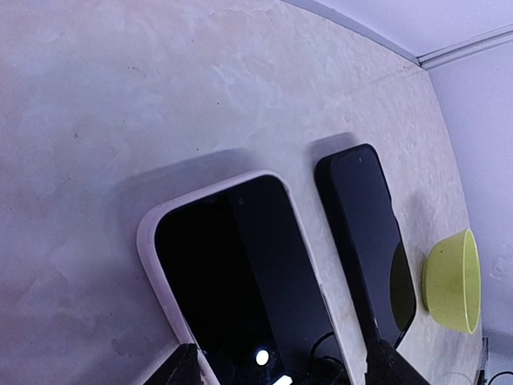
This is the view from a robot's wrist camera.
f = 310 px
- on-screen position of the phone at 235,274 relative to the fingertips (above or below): above
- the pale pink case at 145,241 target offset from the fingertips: 5cm to the left, then 3cm up, then 2cm forward
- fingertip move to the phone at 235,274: 2cm to the left, then 1cm up, then 3cm forward
